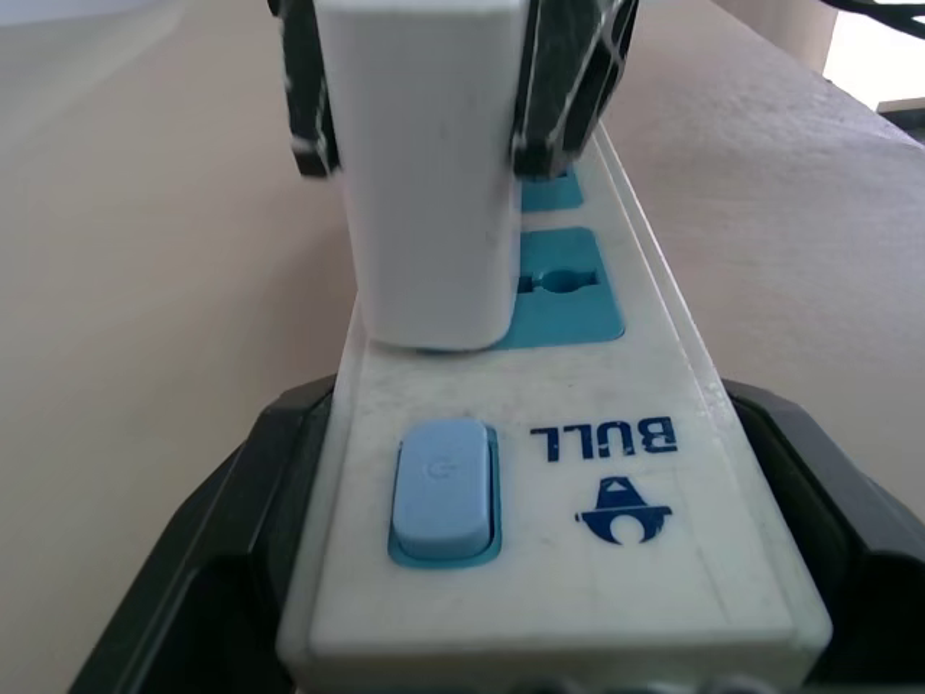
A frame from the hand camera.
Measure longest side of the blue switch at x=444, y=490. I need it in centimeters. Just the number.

1.7

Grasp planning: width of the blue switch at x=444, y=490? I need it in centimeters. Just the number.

1.1

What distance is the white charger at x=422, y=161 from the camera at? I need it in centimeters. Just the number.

6.8

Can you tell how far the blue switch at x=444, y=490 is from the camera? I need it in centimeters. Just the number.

6.5

